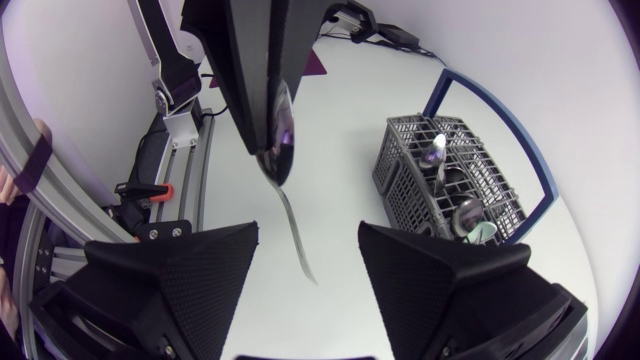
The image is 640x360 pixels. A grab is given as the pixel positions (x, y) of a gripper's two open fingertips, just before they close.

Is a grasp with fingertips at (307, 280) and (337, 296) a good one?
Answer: No

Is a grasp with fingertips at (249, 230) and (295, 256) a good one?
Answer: No

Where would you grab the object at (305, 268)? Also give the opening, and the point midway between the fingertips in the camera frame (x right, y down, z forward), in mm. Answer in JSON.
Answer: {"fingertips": [[268, 201], [314, 235]], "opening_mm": 53, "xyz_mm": [-18, 43, 192]}

